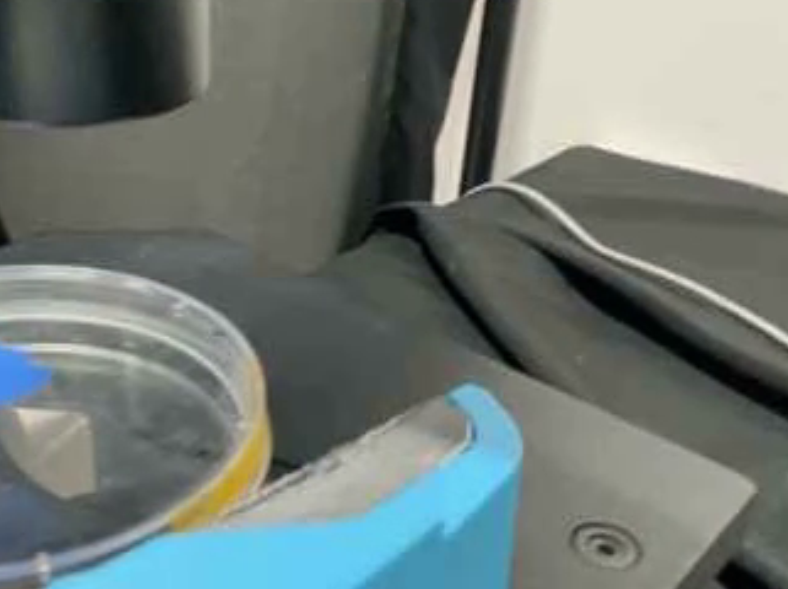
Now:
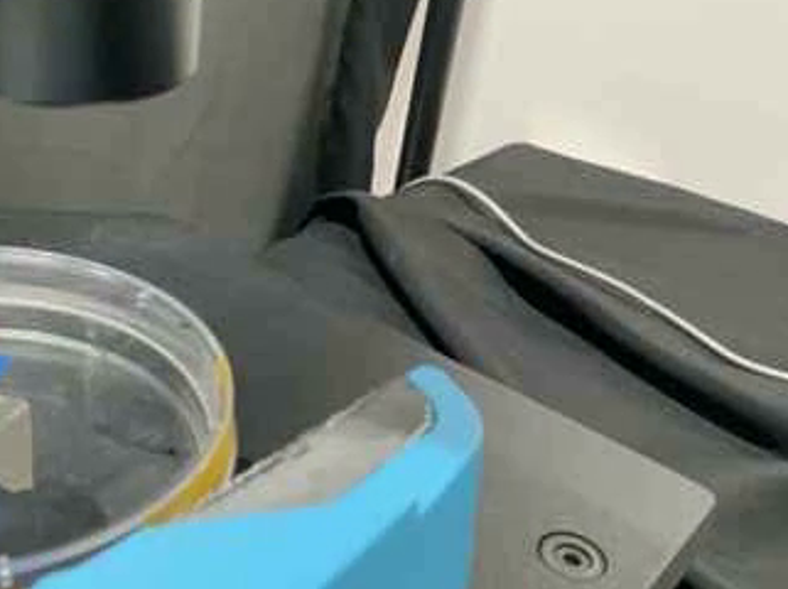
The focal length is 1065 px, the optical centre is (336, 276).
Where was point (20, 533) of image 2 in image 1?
[63, 532]
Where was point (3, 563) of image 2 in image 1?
[42, 560]
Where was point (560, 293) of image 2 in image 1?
[625, 294]
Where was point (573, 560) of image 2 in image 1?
[607, 550]
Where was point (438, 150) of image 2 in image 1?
[500, 157]
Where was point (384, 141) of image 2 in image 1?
[444, 150]
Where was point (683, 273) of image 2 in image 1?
[754, 269]
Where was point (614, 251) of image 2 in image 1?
[681, 250]
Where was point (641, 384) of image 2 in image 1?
[712, 382]
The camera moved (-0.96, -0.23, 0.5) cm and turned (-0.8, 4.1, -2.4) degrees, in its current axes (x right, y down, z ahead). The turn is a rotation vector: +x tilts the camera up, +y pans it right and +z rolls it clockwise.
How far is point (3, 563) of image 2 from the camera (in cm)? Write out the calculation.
Same point in image 1: (42, 560)
Lens distortion: small
Corrected for the turn = (42, 560) rotated by (0.8, -4.1, 2.4) degrees = (-52, 536)
Parallax in x = -52 - 3 = -55 px
Pixels from centre = -52 - 336 = -388 px
Depth = (focal length * move right - pixels from centre * move ahead) / parallax = (1065 * (-0.96) - (-388) * 0.5) / (-55) = (-1022.4 - (-194)) / (-55) = -828.4 / (-55) = 15.1 cm
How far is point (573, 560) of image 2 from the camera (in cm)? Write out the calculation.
Same point in image 1: (607, 550)
Lens distortion: small
Corrected for the turn = (607, 550) rotated by (0.8, -4.1, 2.4) degrees = (515, 540)
Parallax in x = 515 - 573 = -58 px
Pixels from centre = 515 - 336 = 179 px
Depth = (focal length * move right - pixels from centre * move ahead) / parallax = (1065 * (-0.96) - 179 * 0.5) / (-58) = (-1022.4 - 89.5) / (-58) = -1111.9 / (-58) = 19.2 cm
